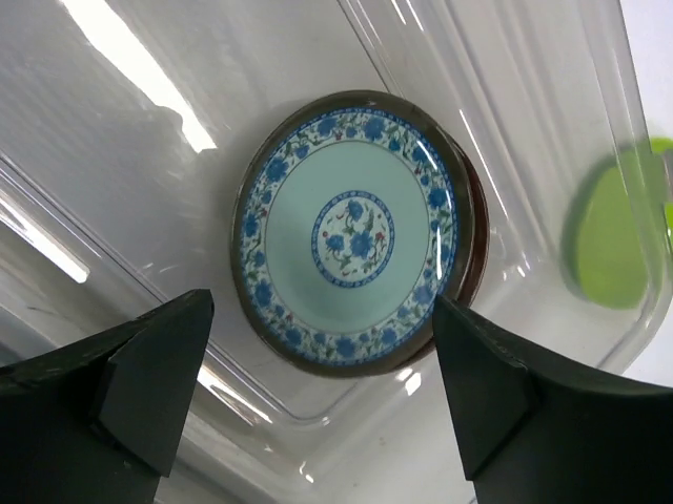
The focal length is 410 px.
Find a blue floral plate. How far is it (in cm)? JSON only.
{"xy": [353, 223], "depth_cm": 23.0}
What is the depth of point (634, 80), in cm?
32.4
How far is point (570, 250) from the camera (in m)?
0.346
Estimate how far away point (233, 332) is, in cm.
24.1
